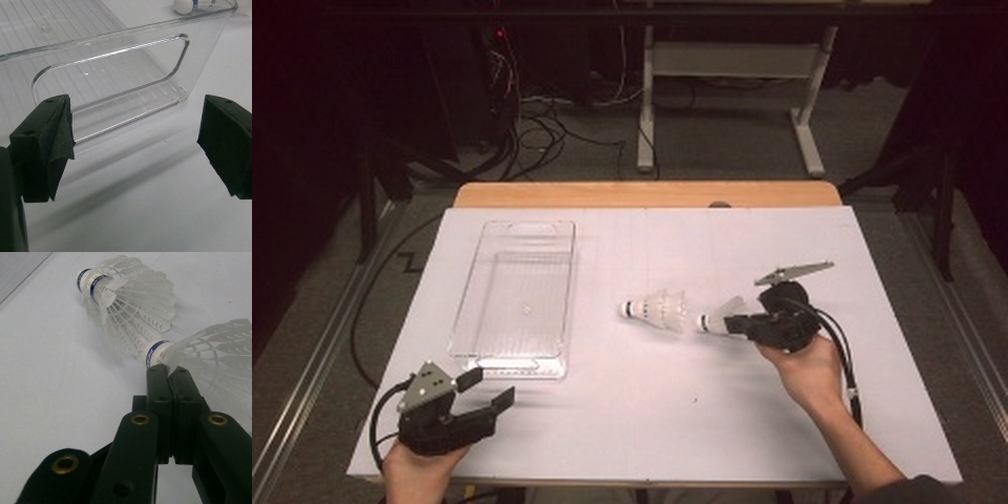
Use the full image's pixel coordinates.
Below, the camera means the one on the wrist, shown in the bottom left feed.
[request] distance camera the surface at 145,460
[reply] 56 millimeters, roughly.
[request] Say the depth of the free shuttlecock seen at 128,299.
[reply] Roughly 198 millimeters.
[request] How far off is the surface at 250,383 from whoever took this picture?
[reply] It's roughly 127 millimeters from the lens.
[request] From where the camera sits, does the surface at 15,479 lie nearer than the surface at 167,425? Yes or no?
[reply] No.
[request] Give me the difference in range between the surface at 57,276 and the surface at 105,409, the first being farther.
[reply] That's about 85 millimeters.
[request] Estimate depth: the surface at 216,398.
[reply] It's roughly 136 millimeters from the lens.
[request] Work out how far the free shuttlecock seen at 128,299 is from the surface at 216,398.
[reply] That's roughly 115 millimeters.
